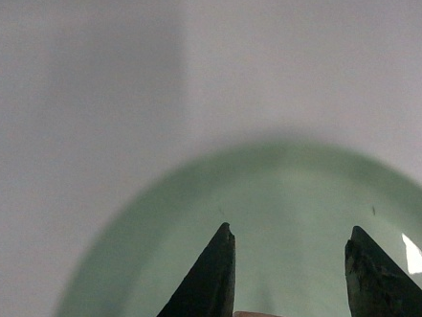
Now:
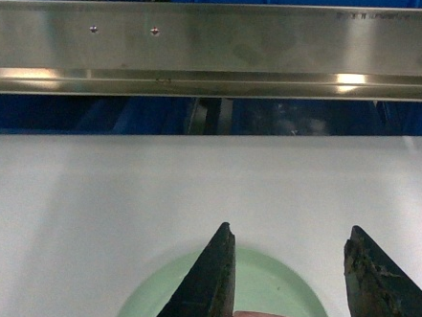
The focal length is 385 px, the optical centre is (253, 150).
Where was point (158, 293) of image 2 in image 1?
[146, 220]
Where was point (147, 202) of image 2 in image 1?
[106, 51]
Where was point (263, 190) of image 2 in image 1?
[318, 1]
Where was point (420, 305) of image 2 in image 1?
on the gripper
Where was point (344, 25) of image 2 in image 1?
out of view
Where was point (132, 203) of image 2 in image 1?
[78, 57]
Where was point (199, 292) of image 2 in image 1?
on the gripper
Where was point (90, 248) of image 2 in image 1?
[14, 147]
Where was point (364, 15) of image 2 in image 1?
out of view
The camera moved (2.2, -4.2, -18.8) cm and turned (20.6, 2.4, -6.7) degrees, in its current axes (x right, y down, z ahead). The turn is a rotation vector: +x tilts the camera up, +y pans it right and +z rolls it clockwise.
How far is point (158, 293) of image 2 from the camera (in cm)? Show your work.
Match in image 1: (146, 220)
Lens distortion: small
Without the rotation = (146, 220) rotated by (-20.6, -2.4, 6.7) degrees = (94, 365)
Shift in y = 365 - 293 = 72 px
Pixels from centre = 365 - 150 = 215 px
Depth = (focal length × move down - pixels from centre × move ahead) / shift = (385 × (-4.2) - 215 × (-18.8)) / 72 = (-1617 - (-4042)) / 72 = 2425 / 72 = 33.7 cm
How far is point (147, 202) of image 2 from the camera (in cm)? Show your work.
Match in image 1: (106, 51)
Lens distortion: small
Without the rotation = (106, 51) rotated by (-20.6, -2.4, 6.7) degrees = (97, 174)
Shift in x = 97 - 147 = -50 px
Pixels from centre = 97 - 253 = -156 px
Depth = (focal length × move right - pixels from centre × move ahead) / shift = (385 × 2.2 - (-156) × (-18.8)) / (-50) = (847 - 2932.8) / (-50) = -2085.8 / (-50) = 41.7 cm
